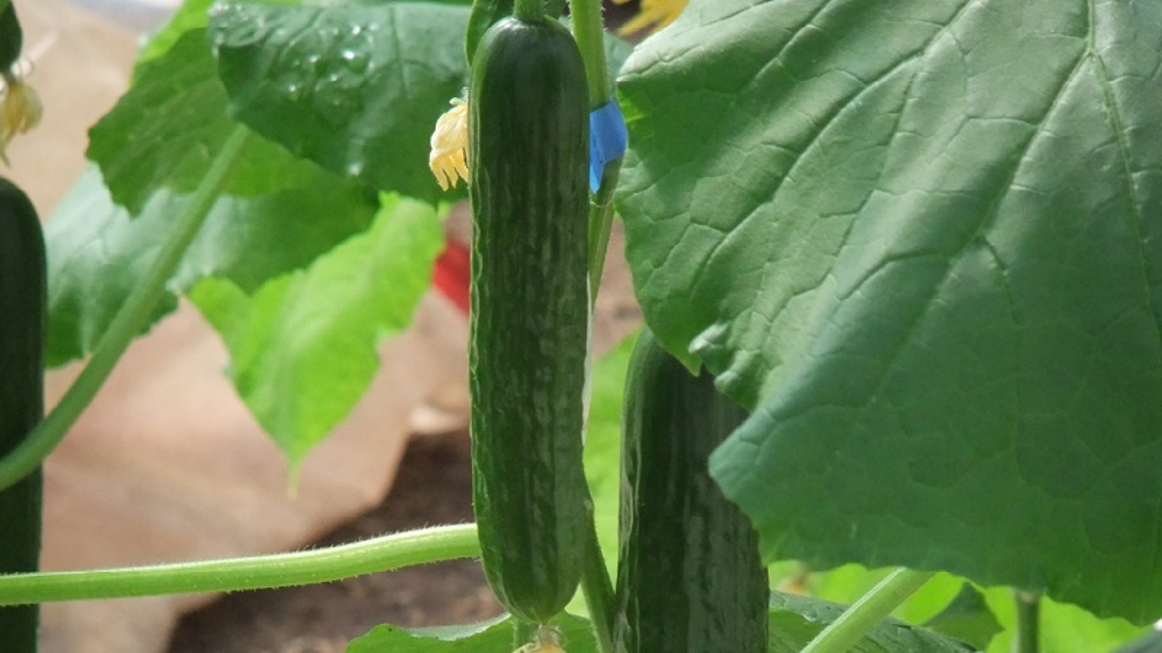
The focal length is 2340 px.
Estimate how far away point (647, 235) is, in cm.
60.9
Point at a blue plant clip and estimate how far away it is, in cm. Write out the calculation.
Position in the image: (604, 140)
Opposite edges: (594, 192), (613, 102)
Size in the image = sqrt((613 - 594)**2 + (192 - 102)**2) = 92 px
True size ~ 2.6 cm
Distance from the camera = focal length * true size / size in the image = 2340 * 2.6 / 92 = 66.1 cm
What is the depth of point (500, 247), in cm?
61.6
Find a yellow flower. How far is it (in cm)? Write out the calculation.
Position in the image: (451, 145)
Opposite edges: (445, 189), (456, 97)
Size in the image = sqrt((456 - 445)**2 + (189 - 97)**2) = 93 px
True size ~ 2.7 cm
Distance from the camera = focal length * true size / size in the image = 2340 * 2.7 / 93 = 67.9 cm
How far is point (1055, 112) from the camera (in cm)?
58.9
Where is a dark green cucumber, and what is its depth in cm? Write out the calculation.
Position in the image: (529, 309)
Opposite edges: (529, 22), (529, 618)
Size in the image = 618 - 22 = 596 px
True size ~ 15.8 cm
Distance from the camera = focal length * true size / size in the image = 2340 * 15.8 / 596 = 62.0 cm
